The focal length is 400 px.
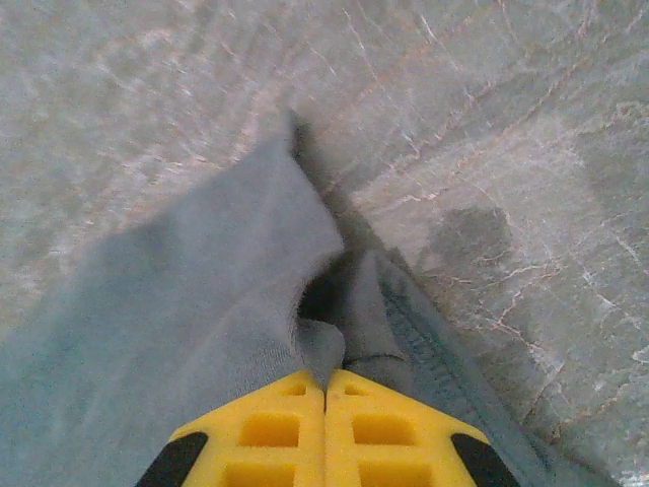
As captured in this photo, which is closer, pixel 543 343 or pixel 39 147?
pixel 543 343

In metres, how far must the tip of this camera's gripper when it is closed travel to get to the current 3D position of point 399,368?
0.043

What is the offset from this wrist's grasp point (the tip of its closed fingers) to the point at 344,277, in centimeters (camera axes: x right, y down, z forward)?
(0.5, -2.1, 5.3)

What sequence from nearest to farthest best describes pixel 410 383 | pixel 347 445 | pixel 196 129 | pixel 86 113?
pixel 347 445, pixel 410 383, pixel 196 129, pixel 86 113

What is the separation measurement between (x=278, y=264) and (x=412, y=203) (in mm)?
57

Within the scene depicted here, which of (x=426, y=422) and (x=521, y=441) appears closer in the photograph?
(x=426, y=422)

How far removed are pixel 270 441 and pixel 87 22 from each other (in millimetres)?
226

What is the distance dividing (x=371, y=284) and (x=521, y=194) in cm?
6.1

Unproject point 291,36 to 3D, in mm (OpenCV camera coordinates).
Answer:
(-16, -86, 165)

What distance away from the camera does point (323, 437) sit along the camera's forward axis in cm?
6.3

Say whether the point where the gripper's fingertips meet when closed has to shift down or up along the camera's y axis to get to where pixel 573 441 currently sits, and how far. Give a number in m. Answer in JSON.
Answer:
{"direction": "down", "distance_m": 0.033}

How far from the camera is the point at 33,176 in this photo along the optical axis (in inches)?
8.42

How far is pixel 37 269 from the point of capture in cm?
21.3

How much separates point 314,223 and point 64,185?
0.483 ft

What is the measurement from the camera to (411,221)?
15.0 cm

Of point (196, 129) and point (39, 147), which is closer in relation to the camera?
point (196, 129)

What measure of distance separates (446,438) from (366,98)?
0.418 feet

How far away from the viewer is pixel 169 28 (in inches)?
7.29

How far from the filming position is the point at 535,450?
0.132m

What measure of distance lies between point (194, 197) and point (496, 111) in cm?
12.9

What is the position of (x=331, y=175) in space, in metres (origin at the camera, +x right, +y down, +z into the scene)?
(0.001, -0.026, 0.160)

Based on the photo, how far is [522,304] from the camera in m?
0.138

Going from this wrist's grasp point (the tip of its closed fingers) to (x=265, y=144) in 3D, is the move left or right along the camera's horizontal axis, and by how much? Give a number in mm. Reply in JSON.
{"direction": "left", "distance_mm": 27}

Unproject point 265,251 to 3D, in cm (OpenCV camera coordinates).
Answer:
(-2.5, 0.4, 15.9)

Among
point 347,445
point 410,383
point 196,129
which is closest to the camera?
point 347,445

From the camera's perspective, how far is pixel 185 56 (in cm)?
18.2

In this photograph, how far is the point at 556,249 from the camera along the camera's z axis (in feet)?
0.442
